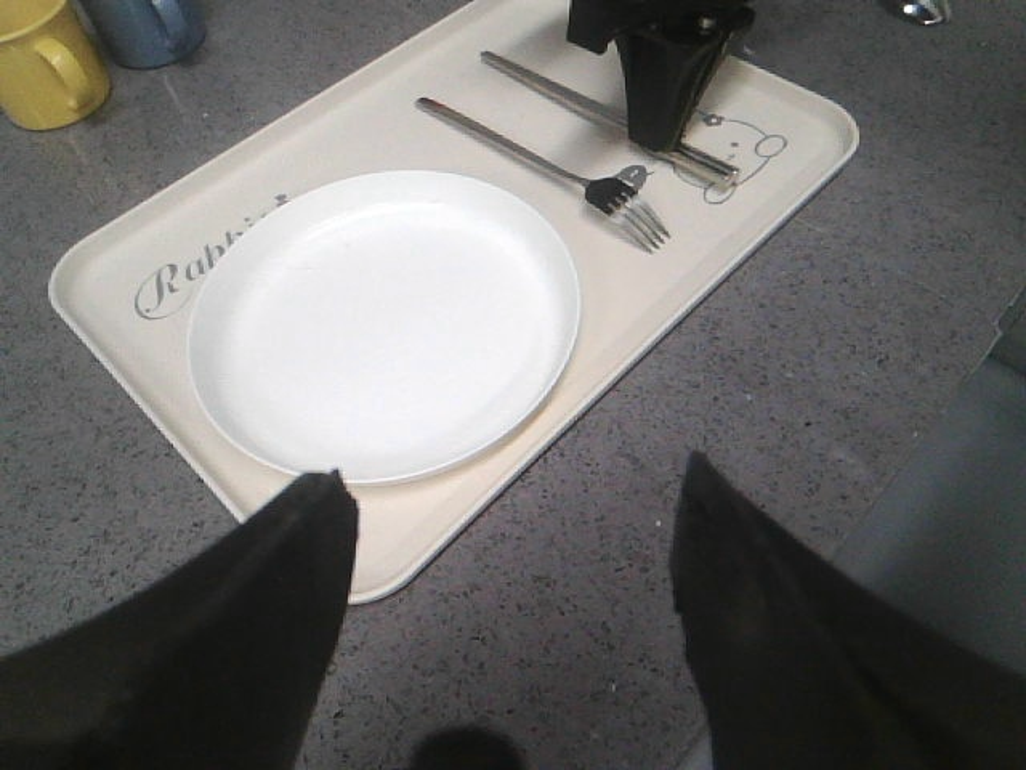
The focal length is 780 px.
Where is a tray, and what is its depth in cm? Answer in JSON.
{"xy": [122, 287], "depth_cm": 41.3}
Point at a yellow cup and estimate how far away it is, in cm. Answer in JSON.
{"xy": [55, 81], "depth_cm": 47.1}
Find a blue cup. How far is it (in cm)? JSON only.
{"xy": [145, 32], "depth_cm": 50.7}
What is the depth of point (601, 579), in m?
0.309
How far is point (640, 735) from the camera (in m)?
0.276
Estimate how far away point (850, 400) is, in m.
0.348
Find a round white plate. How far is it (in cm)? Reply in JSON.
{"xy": [390, 320], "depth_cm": 38.5}
